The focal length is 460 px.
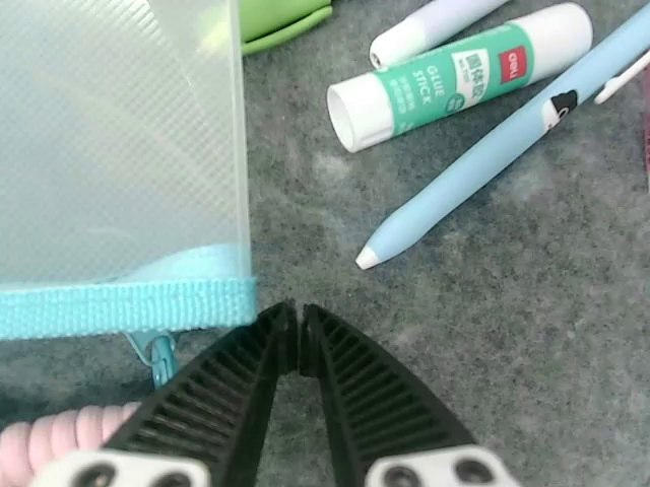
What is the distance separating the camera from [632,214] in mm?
157

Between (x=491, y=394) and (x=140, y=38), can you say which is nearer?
(x=140, y=38)

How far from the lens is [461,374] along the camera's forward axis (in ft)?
0.478

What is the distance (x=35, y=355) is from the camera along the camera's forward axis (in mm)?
130

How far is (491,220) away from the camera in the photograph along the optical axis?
150mm

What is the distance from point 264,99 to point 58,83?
5.4cm

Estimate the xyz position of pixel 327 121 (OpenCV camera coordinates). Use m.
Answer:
(-0.002, -0.038, 0.143)

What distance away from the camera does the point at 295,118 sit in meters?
0.142

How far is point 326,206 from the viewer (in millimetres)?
141

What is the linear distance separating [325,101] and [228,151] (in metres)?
0.046

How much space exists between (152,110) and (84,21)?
1.24 inches

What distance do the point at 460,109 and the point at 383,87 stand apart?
0.092 ft

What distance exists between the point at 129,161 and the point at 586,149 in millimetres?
142

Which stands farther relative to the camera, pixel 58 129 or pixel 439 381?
pixel 439 381

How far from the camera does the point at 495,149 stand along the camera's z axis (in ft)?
0.483

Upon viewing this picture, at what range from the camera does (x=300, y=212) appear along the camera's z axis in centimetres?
14.0

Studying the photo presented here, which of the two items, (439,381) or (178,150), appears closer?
(178,150)

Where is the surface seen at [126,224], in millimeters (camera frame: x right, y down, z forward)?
(-47, -4, 104)

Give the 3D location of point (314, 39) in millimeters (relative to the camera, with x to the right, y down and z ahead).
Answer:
(-6, -65, 145)

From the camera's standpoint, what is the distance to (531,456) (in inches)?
5.79

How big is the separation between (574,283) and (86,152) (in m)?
0.149
